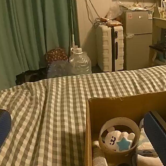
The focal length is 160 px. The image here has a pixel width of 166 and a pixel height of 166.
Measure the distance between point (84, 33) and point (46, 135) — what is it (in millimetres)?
2036

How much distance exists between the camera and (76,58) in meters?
1.68

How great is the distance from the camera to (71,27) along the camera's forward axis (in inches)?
86.62

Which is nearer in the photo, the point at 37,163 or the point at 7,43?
the point at 37,163

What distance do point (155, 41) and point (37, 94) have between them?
203.3cm

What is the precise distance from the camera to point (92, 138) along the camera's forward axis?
0.36 metres

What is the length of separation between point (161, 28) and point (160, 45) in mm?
638

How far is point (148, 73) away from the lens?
1.813 ft

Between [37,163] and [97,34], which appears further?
[97,34]

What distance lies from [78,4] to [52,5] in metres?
0.38

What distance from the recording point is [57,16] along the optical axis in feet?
7.01

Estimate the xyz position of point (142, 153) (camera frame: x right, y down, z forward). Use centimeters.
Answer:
(11.2, 13.7, 27.2)

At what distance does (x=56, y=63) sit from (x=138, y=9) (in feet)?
4.10

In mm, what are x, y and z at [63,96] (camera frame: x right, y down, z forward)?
(-60, 41, 493)

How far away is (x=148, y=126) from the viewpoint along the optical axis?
0.10m

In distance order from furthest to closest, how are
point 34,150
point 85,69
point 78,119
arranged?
point 85,69, point 78,119, point 34,150

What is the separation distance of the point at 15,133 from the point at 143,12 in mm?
2006

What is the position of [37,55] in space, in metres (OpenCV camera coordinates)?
(-0.663, -0.397, 2.293)

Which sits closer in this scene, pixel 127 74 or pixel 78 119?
pixel 78 119

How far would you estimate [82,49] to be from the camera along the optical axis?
230.0cm

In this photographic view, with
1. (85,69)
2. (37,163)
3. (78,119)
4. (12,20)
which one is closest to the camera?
(37,163)

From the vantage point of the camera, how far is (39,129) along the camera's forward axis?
1.189 feet

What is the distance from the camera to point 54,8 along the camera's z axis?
82.03 inches
